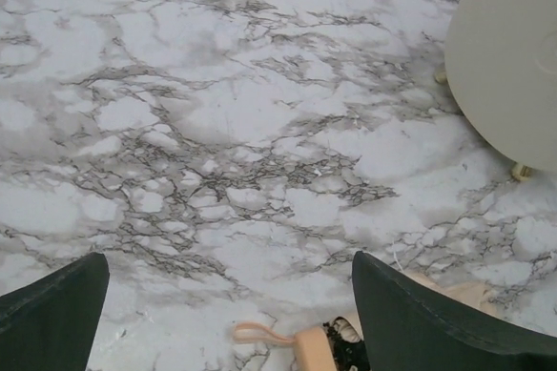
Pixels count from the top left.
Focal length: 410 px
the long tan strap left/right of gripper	right
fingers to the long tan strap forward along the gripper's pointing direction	6.3 centimeters
